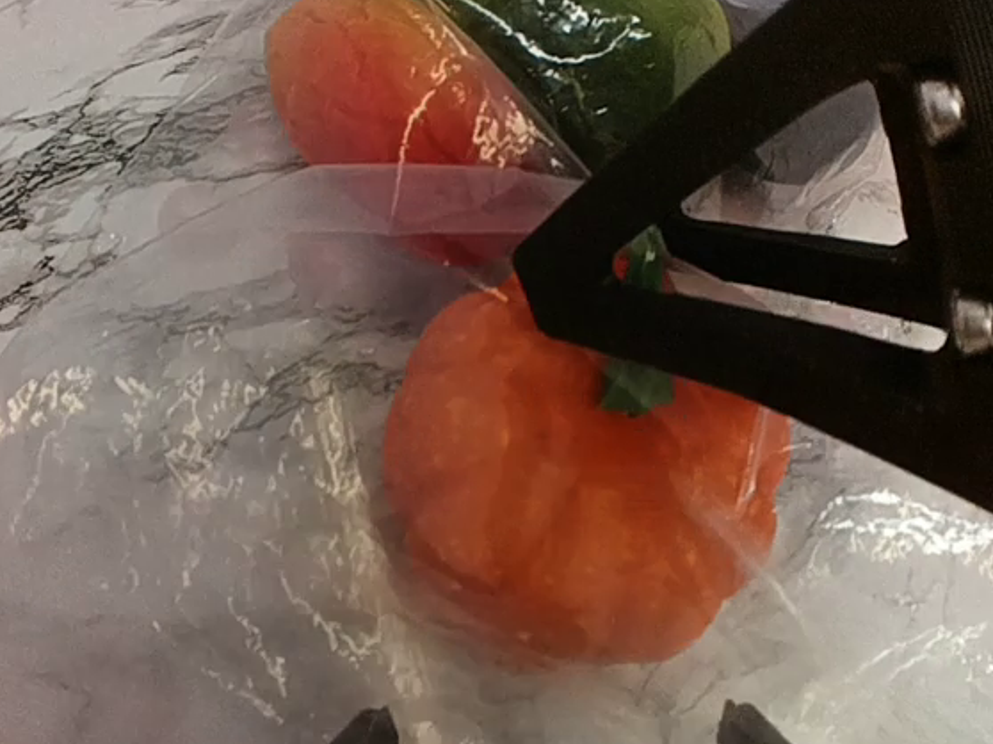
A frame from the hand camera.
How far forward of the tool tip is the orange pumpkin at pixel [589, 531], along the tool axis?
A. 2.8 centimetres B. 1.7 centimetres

B.

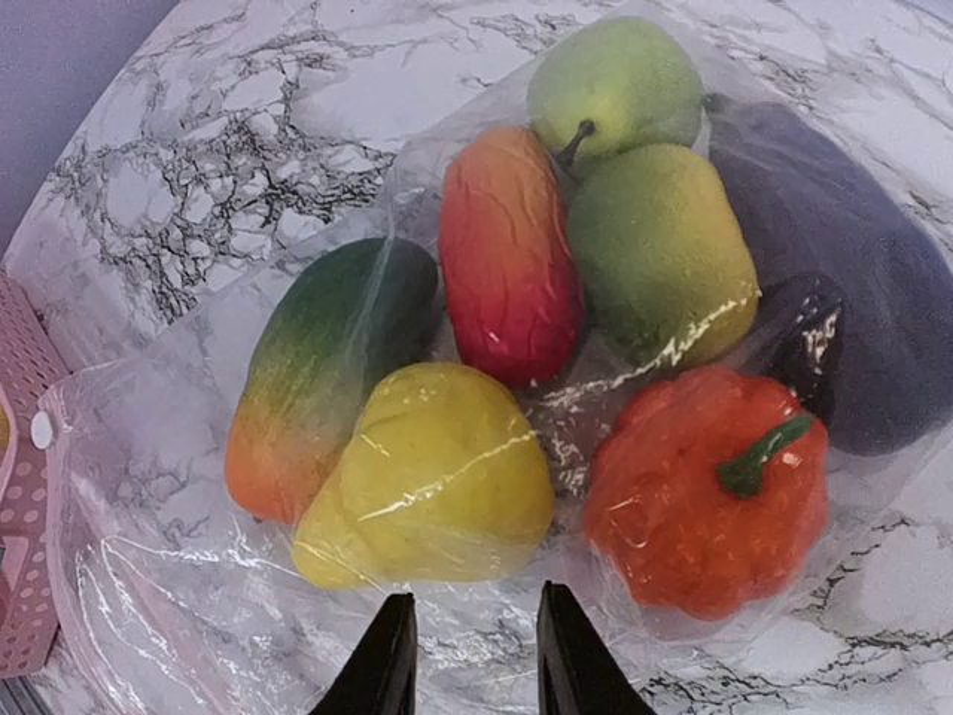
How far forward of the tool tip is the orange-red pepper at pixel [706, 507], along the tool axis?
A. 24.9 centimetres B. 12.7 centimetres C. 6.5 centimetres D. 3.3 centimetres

D.

